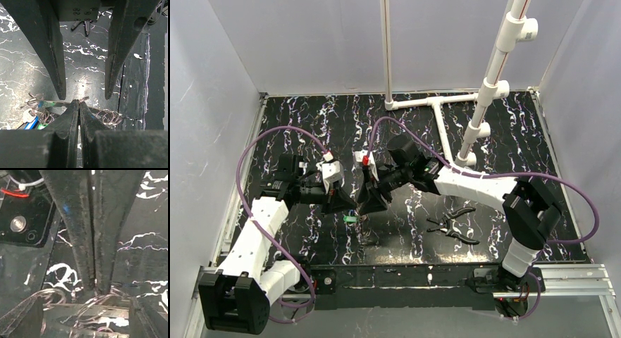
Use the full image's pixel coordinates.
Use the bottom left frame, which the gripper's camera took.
**Question:** Determine the distance from the surface at (85,271) to the surface at (16,207).
**Answer:** ~27.4 cm

**Question:** Estimate the distance between the camera and the surface at (85,271).
**Answer:** 13.7 cm from the camera.

**Question:** Tell me which of the surface at (16,207) and the surface at (99,329) is more distant from the lens.
**Answer:** Farther: the surface at (16,207)

**Question:** Say the depth of the surface at (6,170).
**Answer:** Maybe 36.3 cm.

**Question:** distance camera the surface at (49,327)
**Answer:** I'd say 32.5 cm.

**Question:** From where this photo was taken, how far away is the surface at (106,231)?
**Answer:** 12.1 cm from the camera.

**Question:** How far off is the surface at (6,170) from the surface at (99,329)?
**Answer:** Just about 19.9 cm.

